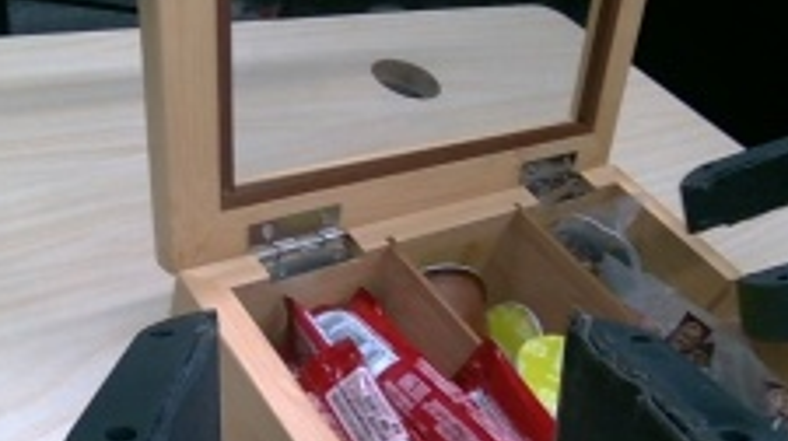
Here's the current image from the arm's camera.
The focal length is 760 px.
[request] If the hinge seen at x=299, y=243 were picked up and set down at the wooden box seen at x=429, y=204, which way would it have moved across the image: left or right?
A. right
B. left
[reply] A.
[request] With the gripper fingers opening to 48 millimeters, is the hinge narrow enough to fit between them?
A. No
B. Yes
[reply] B.
